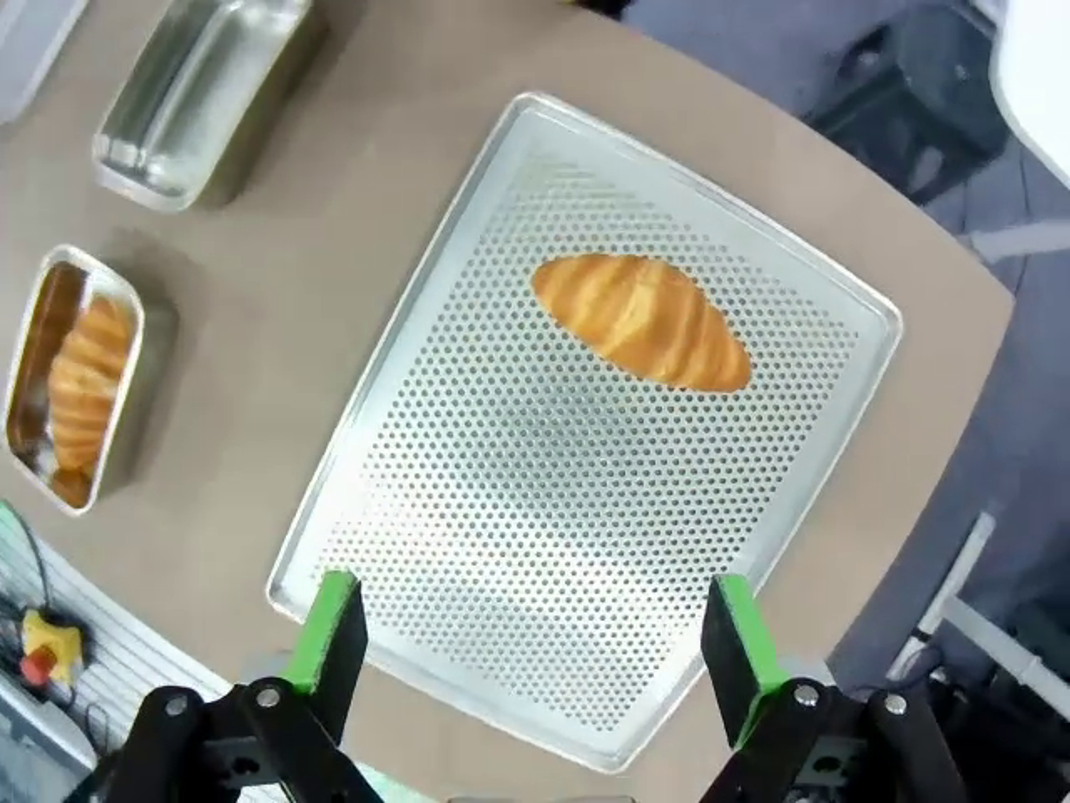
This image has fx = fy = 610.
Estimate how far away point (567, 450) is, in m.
0.397
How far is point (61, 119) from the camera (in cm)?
37.8
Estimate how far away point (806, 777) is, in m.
0.081
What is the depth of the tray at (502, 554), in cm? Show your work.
True span ≈ 30.8 cm
Edges: (381, 336), (781, 553)
Apparent span = √((781 − 381)² + (553 − 336)²) = 455 px
Distance = focal length × true span ÷ apparent span = 610 × 30.8 ÷ 455 = 41.3 cm
